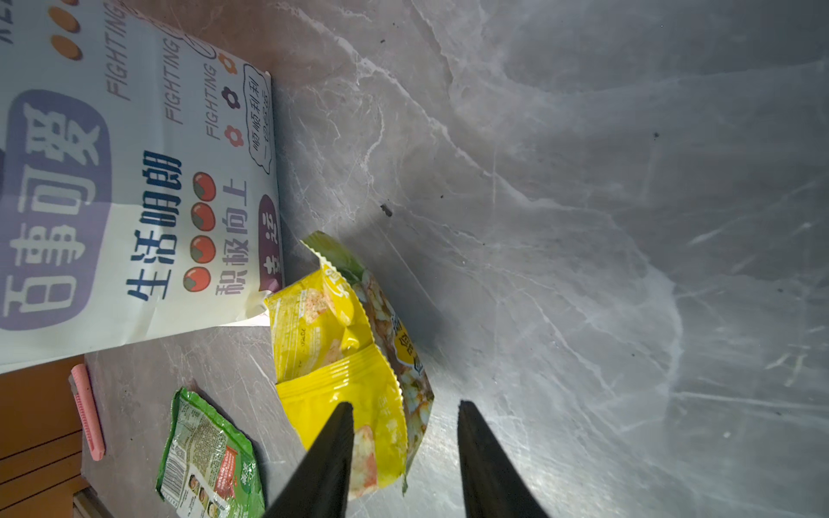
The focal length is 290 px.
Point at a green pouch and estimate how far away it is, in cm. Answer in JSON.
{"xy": [208, 481], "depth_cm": 27.8}
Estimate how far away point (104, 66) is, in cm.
12.9
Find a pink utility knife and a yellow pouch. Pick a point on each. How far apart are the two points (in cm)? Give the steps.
Pink utility knife: at (79, 380), depth ~ 45.6 cm
Yellow pouch: at (395, 394), depth ~ 12.6 cm
Offset in the image plane ~ 52.5 cm
Depth offset = 45.6 - 12.6 = 33.0 cm
Distance = sqrt(offset in the image plane**2 + depth offset**2) = sqrt(52.5**2 + 33.0**2) = 62.0 cm
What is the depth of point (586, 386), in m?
0.142
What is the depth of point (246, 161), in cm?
19.7
